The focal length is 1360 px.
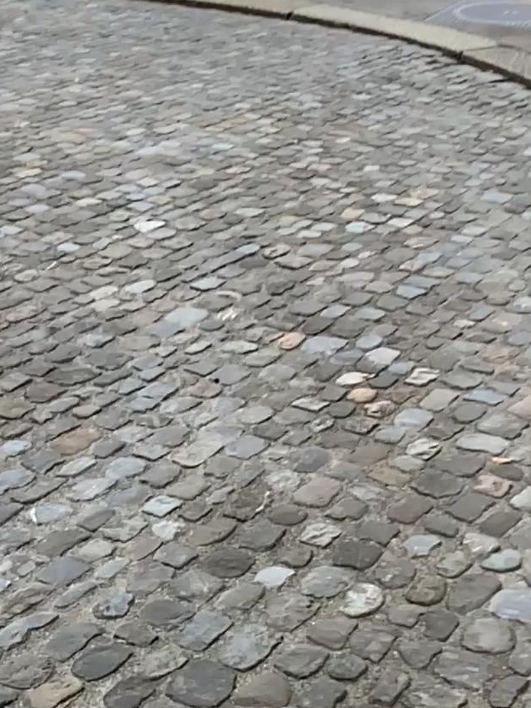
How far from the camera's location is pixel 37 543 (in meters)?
2.83

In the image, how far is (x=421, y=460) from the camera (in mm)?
3304

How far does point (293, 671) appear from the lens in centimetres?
247

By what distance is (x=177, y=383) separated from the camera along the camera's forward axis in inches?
143

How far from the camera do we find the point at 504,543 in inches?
116

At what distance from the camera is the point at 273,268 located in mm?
4540

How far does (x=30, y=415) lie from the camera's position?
341 cm

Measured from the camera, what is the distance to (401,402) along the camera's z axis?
3606 mm

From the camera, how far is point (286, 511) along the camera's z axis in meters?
3.03
